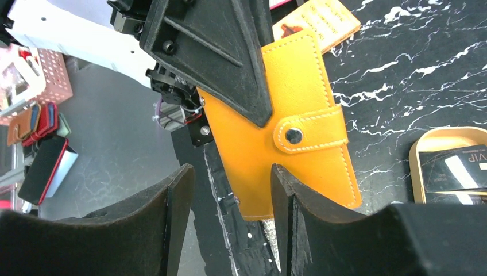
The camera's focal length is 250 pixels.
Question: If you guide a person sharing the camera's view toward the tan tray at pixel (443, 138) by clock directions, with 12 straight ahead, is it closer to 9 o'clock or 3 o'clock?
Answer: 3 o'clock

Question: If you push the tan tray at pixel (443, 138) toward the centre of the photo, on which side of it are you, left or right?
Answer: right

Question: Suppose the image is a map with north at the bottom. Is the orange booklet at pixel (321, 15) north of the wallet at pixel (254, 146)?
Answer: no

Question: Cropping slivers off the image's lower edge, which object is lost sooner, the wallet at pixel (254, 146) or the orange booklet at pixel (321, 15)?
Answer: the wallet

